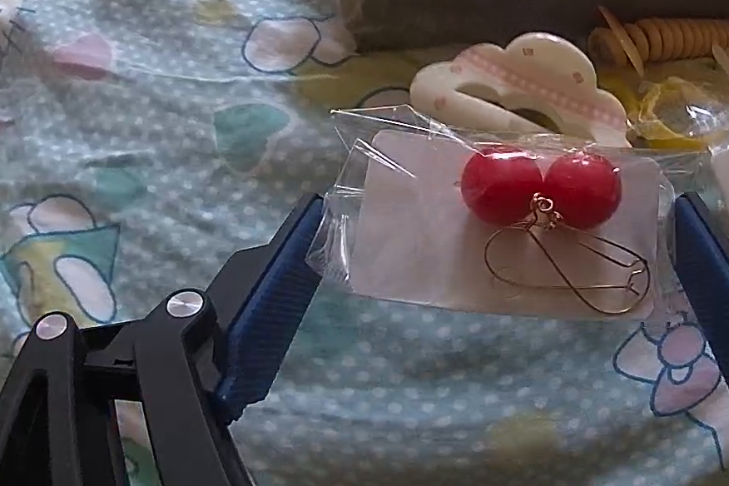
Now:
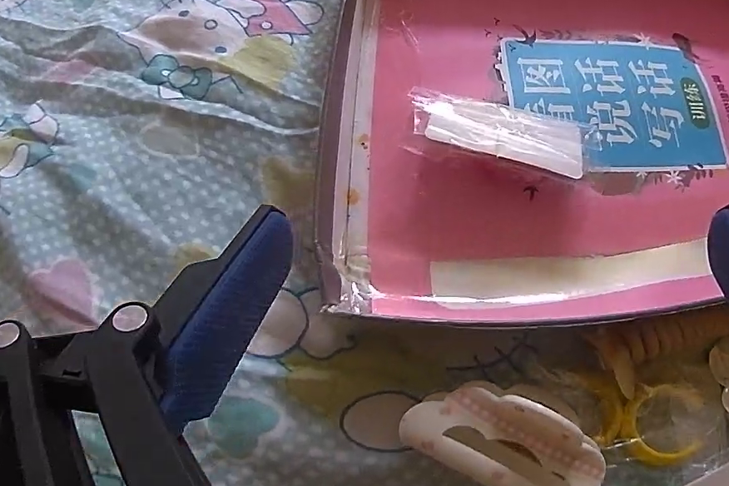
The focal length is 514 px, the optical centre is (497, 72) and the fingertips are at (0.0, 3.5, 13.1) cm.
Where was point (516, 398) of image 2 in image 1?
[525, 40]
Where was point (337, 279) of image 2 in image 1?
out of view
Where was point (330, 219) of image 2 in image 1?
out of view
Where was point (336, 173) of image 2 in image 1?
out of view
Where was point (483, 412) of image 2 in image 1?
[493, 66]
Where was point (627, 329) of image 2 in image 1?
[630, 26]
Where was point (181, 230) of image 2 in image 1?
out of view
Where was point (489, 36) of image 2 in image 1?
out of view
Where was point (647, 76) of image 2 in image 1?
out of view
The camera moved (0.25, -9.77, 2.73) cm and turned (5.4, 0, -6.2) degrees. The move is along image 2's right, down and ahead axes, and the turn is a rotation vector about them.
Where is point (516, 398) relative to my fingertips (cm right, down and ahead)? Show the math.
In image 1: (525, 40)
Lens distortion: too large to triangulate
Estimated depth ≈ 13.9 cm
Right of the camera ≈ 0.6 cm
Down from the camera ≈ 10.3 cm
Offset = (right, down, depth) − fingertips = (0.6, 10.3, 13.9) − (0.0, 3.5, 13.1) = (0.6, 6.8, 0.8) cm
Would the fingertips close on that exact spot? no
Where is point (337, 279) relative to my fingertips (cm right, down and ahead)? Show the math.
In image 1: out of view, so can't triangulate
Estimated depth ≈ 16.3 cm
Right of the camera ≈ -5.6 cm
Down from the camera ≈ 7.2 cm
Offset = (right, down, depth) − fingertips = (-5.6, 7.2, 16.3) − (0.0, 3.5, 13.1) = (-5.6, 3.7, 3.2) cm
Would the fingertips close on that exact spot? no
